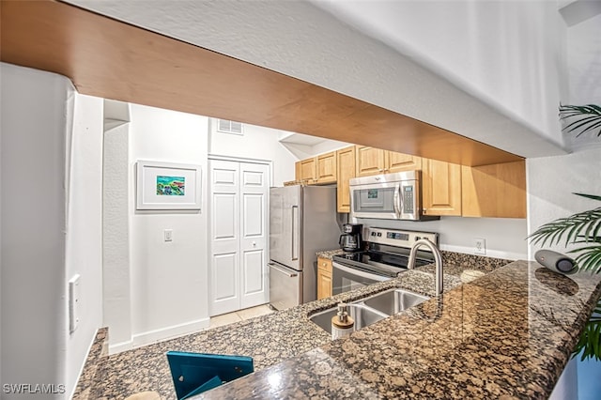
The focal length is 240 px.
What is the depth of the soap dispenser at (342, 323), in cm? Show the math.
Edges: (341, 302), (341, 338)
Physical size ≈ 13.7 cm
Size in pixels = 338 - 302 = 36 px
Depth = focal length × physical size / size in pixels = 240 × 13.7 / 36 = 91.3 cm
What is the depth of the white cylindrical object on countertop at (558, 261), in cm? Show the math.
Edges: (534, 254), (578, 269)
Physical size ≈ 22.0 cm
Size in pixels = √((578 - 534)² + (269 - 254)²) = 46 px
Depth = focal length × physical size / size in pixels = 240 × 22.0 / 46 = 114.8 cm
